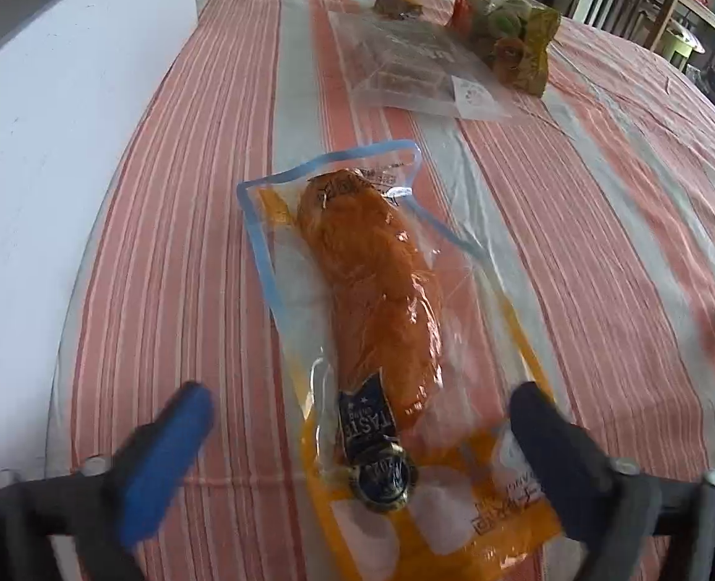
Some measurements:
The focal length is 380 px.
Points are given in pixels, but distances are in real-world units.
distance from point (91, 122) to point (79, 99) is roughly 1.5 cm
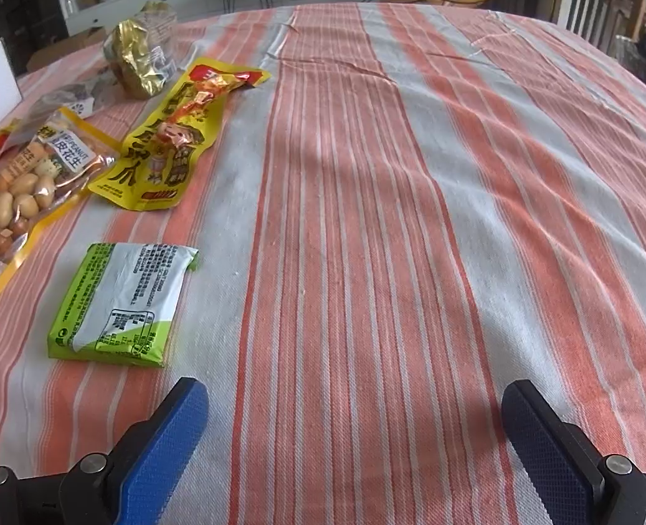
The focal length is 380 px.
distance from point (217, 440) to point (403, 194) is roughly 12.7 cm
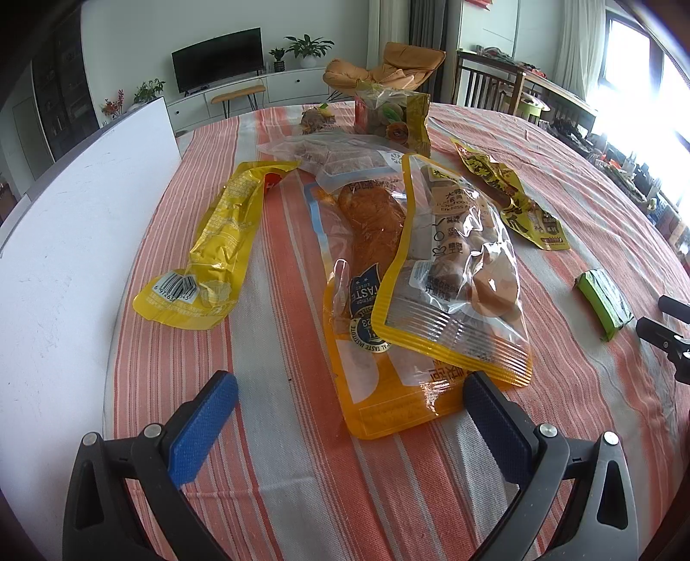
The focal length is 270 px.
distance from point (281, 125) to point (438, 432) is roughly 38.6 cm
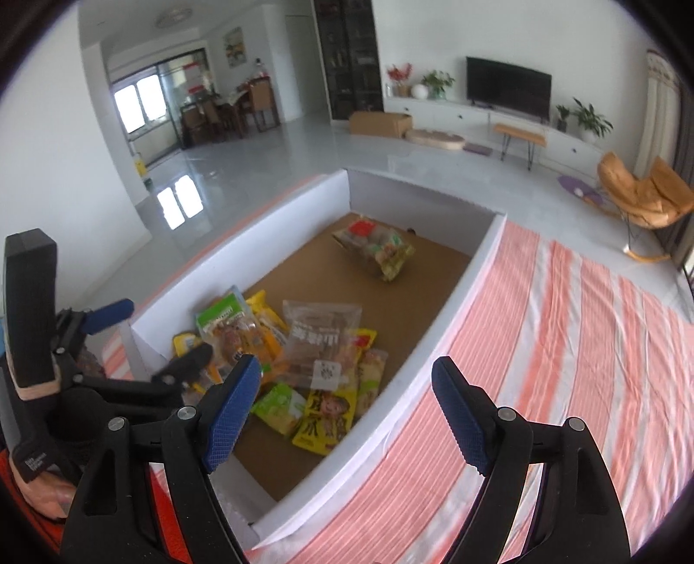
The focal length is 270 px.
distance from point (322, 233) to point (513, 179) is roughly 196.1 cm
